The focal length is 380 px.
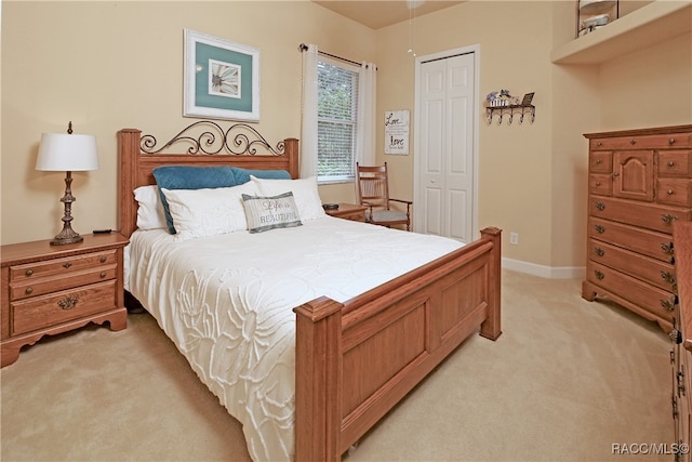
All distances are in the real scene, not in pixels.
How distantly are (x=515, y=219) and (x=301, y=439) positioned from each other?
11.3 ft

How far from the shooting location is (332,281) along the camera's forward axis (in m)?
1.63

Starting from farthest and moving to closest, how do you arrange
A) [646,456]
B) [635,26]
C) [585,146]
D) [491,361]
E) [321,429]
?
[585,146] > [635,26] > [491,361] > [646,456] > [321,429]

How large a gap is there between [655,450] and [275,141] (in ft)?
11.7

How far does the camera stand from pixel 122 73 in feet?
9.32

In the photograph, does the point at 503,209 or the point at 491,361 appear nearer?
the point at 491,361

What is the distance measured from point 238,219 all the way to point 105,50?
5.09 ft

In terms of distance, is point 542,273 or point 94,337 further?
point 542,273

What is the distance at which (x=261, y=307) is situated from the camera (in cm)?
145

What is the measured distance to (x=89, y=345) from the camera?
7.69 ft

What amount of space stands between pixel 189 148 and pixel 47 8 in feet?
4.07

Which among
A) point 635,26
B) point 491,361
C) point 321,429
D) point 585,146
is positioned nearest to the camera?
point 321,429

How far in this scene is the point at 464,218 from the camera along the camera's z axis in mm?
4363

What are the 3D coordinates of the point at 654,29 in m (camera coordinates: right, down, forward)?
(2.25, -1.47, 2.80)

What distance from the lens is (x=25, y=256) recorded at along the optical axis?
2152mm

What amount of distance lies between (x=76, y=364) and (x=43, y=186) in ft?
4.10

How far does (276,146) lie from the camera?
155 inches

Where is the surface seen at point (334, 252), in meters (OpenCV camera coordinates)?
(-0.06, 0.12, 2.08)

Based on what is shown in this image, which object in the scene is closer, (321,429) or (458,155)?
(321,429)

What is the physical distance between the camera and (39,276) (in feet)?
7.25

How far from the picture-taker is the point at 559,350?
2318 mm

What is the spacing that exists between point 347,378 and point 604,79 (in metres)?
3.84

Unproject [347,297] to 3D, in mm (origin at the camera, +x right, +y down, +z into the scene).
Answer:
(6, 259, 1506)
